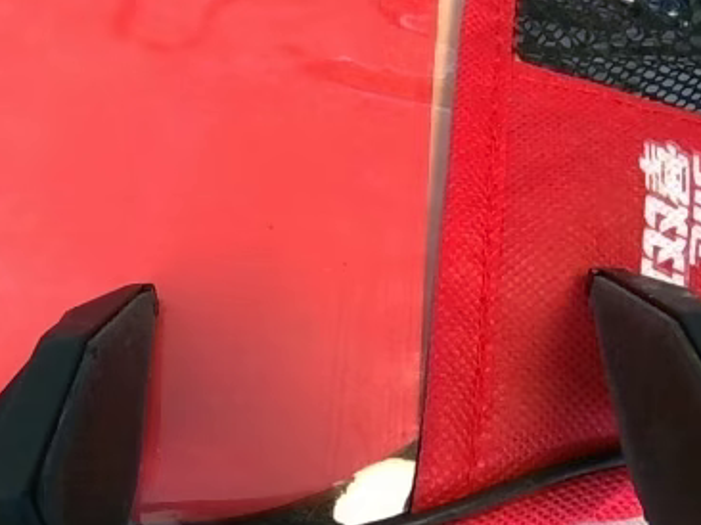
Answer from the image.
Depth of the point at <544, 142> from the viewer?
14.0 cm
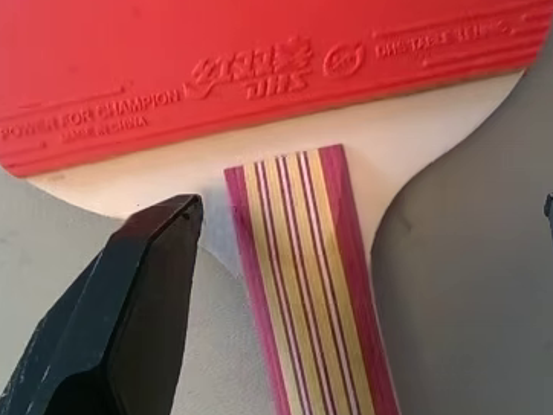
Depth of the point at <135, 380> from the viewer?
8.2 cm
